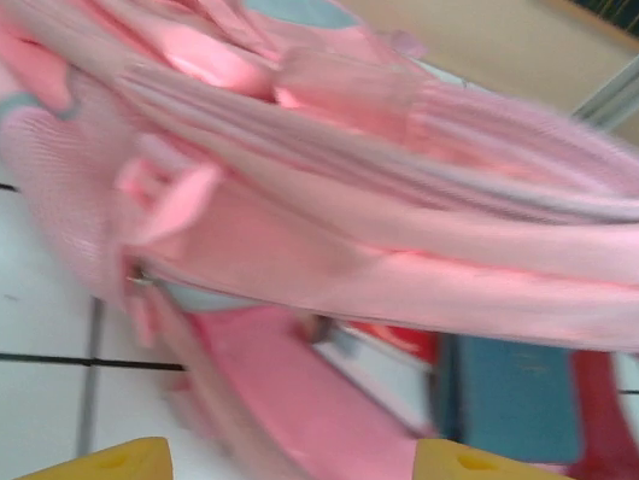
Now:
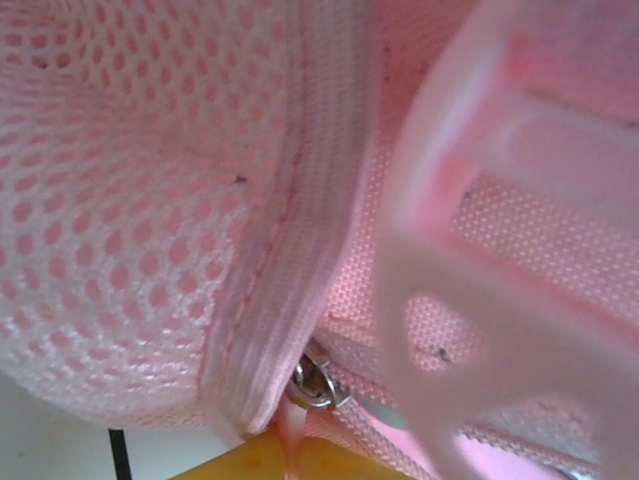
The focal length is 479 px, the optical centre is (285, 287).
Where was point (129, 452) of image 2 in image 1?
[101, 322]
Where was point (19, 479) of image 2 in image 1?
[48, 316]
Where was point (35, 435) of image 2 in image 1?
[60, 302]
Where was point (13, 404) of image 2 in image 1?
[54, 287]
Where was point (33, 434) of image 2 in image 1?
[59, 301]
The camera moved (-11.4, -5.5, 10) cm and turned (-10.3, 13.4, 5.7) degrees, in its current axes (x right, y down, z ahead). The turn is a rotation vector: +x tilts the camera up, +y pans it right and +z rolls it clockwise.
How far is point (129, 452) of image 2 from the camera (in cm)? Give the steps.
In image 1: (101, 322)
Lens distortion: small
Corrected for the turn = (101, 322) rotated by (10.3, -13.4, -5.7) degrees = (-42, 261)
Disparity in y = 261 - 452 = -191 px
Pixels from centre = 261 - 287 = -26 px
Depth = (focal length * move down - pixels from centre * move ahead) / disparity = (479 * (-5.5) - (-26) * 10) / (-191) = (-2634.5 - (-260)) / (-191) = -2374.5 / (-191) = 12.4 cm
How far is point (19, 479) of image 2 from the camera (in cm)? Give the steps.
In image 1: (48, 316)
Lens distortion: small
Corrected for the turn = (48, 316) rotated by (10.3, -13.4, -5.7) degrees = (-113, 261)
Disparity in y = 261 - 479 = -218 px
Pixels from centre = 261 - 287 = -26 px
Depth = (focal length * move down - pixels from centre * move ahead) / disparity = (479 * (-5.5) - (-26) * 10) / (-218) = (-2634.5 - (-260)) / (-218) = -2374.5 / (-218) = 10.9 cm
